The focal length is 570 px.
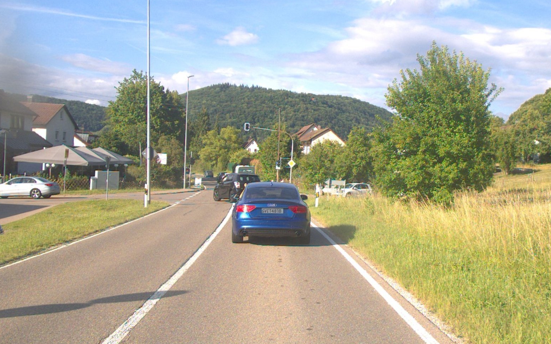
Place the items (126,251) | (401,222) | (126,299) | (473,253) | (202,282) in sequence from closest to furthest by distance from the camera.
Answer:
(126,299) → (202,282) → (473,253) → (126,251) → (401,222)

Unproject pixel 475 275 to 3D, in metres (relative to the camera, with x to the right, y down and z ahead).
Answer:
(2.88, 1.43, 8.10)

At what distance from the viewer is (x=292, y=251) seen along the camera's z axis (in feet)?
39.4

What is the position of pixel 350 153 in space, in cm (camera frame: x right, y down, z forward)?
(714, -169, 5447)

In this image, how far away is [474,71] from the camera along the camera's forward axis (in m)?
23.2

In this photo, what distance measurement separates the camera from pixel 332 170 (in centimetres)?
5466

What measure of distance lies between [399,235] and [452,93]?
9.97 metres

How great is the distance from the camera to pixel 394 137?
2302 cm

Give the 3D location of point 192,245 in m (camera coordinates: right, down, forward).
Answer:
(-1.82, 1.55, 12.67)

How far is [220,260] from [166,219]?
32.5 feet

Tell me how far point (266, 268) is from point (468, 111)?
15064mm

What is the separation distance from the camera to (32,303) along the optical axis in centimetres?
688

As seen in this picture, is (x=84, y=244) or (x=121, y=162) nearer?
(x=84, y=244)

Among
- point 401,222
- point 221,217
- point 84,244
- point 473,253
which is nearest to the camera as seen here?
point 473,253

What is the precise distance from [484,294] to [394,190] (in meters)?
16.4

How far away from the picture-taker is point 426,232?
14.1 m

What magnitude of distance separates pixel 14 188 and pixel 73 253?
30.3 meters

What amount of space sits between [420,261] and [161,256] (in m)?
4.79

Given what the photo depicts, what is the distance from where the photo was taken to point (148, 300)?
23.2 feet

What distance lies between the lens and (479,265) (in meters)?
8.65

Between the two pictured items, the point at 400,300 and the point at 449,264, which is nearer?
the point at 400,300

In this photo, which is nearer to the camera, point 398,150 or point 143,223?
point 143,223

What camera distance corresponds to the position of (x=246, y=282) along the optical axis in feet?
27.2
